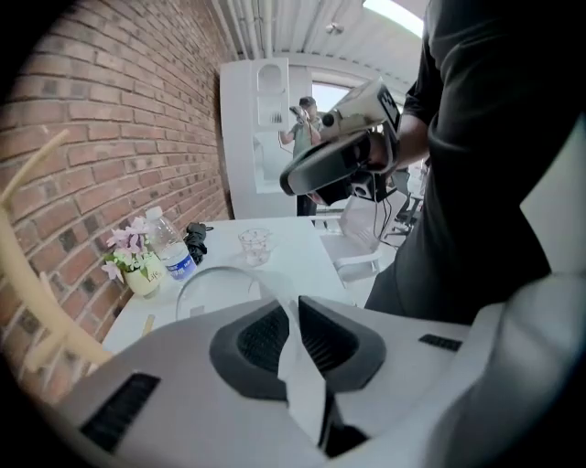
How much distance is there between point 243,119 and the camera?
89.4 centimetres

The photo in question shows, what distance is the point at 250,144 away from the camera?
3.298 ft

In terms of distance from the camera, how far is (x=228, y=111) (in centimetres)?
84.3

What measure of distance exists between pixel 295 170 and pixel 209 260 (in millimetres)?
438

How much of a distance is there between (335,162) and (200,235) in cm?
53.9

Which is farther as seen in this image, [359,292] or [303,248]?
[359,292]

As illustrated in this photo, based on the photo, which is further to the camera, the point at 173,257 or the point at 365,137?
the point at 173,257

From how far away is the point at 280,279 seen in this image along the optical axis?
360mm

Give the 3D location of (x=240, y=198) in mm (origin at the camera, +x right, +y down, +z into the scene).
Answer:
(-474, -309, 1206)

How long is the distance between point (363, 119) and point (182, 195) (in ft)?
2.598

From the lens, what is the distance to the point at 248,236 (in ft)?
1.426

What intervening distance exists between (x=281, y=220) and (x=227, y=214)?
816 mm

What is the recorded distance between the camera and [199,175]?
29.23 inches

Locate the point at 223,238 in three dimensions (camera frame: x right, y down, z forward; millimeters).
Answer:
(-285, 25, 543)

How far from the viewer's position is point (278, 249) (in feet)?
1.561

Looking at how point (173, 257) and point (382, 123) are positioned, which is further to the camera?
point (173, 257)

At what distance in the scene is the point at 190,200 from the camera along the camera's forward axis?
25.98 inches

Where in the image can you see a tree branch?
(24, 281)
